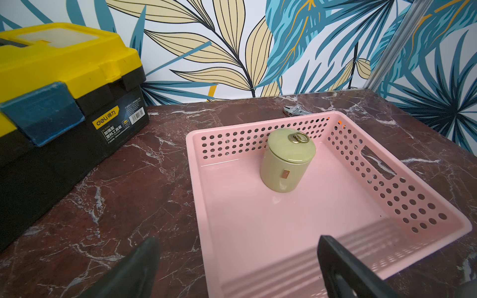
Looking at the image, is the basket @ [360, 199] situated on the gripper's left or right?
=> For the basket, it's right.
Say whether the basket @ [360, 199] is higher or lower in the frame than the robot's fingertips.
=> In the frame, the basket @ [360, 199] appears higher than the robot's fingertips.
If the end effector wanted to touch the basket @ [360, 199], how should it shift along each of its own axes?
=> You'd move 9.3 in to the right, 5.5 in down and 7.2 in forward.
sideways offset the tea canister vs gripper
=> For the tea canister: 3.3 in to the right.
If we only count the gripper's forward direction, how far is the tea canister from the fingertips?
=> That'd be 6.7 in.
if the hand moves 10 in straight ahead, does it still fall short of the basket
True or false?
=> False
